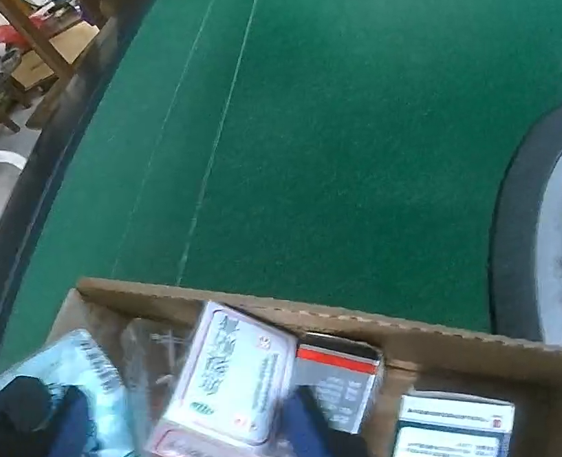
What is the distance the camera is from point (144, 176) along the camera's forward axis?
23.4 cm

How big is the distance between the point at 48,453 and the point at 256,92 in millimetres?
212

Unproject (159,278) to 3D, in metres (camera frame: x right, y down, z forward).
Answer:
(-0.057, 0.023, 0.193)

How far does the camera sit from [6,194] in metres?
1.654

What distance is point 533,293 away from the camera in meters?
0.133

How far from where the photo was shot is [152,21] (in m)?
0.351

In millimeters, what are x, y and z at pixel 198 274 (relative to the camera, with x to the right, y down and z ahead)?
(-37, 21, 186)

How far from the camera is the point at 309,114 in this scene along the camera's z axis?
0.214 meters

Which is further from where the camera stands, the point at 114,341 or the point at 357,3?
the point at 357,3

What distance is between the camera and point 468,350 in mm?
106

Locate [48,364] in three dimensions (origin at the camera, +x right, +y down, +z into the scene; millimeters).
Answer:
(-77, 45, 121)

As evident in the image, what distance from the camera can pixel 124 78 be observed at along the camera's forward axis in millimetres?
310

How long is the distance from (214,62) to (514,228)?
21.1 cm

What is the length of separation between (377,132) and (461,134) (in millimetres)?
40

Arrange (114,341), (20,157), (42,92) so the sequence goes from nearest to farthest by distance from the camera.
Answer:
(114,341)
(20,157)
(42,92)

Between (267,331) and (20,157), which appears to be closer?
(267,331)

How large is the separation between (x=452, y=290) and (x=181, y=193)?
0.140m

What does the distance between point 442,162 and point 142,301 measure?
0.136 m

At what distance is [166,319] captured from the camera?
14.8 cm

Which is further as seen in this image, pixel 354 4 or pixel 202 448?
pixel 354 4

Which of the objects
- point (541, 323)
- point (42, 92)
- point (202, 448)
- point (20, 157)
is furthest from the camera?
point (42, 92)

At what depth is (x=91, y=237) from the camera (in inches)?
8.86

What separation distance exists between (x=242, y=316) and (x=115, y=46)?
1.095 feet
